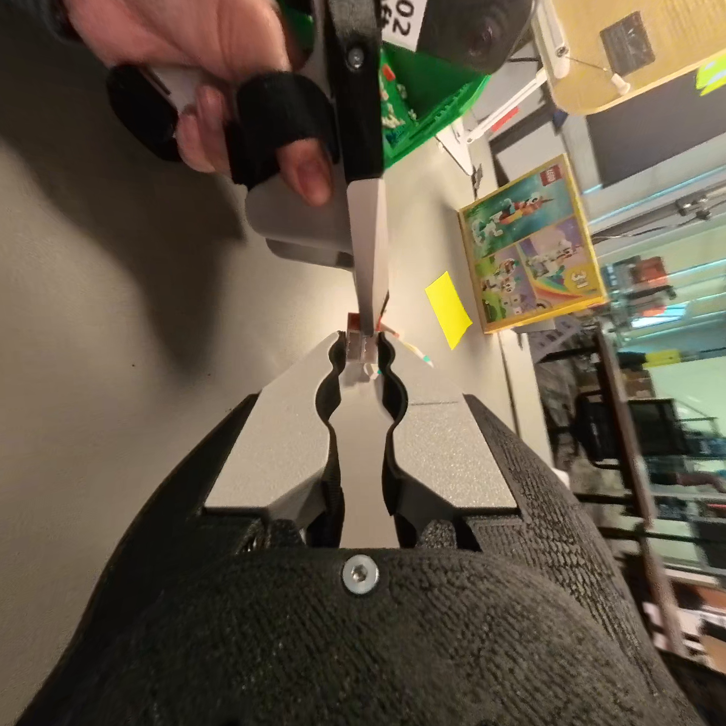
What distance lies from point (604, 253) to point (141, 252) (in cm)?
570.8

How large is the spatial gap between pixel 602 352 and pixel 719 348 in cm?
477.8

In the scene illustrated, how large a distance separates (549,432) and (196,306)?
3141mm

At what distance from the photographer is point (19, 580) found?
94 mm

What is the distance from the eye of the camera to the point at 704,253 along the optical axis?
4349mm

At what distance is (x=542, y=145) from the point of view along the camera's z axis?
3.107 metres

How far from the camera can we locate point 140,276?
0.444ft

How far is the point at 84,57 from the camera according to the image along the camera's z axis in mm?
137

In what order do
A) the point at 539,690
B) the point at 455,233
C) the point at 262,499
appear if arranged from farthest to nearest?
1. the point at 455,233
2. the point at 262,499
3. the point at 539,690

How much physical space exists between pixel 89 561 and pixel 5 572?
0.064 ft

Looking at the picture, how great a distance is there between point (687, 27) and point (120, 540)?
2.267ft

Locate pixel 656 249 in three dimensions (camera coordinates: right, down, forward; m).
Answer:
(4.201, -1.620, 4.358)

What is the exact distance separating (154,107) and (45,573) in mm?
181

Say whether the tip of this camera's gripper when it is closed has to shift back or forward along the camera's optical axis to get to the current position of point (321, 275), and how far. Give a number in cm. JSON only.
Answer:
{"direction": "forward", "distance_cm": 6.8}

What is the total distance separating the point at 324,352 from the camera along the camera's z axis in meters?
0.117

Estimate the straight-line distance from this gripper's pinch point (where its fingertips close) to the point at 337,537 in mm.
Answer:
121

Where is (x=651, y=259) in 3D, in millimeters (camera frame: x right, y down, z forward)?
(4316, -1552, 4554)

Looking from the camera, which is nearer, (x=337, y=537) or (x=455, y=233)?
(x=337, y=537)

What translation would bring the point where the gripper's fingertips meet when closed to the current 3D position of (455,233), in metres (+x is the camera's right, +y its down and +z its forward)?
(0.135, -0.175, 0.291)

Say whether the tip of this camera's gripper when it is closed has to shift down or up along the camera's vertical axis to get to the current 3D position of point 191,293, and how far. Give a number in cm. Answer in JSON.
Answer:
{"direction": "up", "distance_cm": 2.0}

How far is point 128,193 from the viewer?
139 millimetres

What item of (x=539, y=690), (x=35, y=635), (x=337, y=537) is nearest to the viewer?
(x=539, y=690)

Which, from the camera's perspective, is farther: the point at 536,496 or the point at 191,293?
the point at 191,293

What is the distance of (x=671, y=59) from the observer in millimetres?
357

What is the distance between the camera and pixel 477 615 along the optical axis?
4.5 centimetres

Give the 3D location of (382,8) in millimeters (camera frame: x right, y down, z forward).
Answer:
(9, -173, 148)

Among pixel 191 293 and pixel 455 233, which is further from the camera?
pixel 455 233
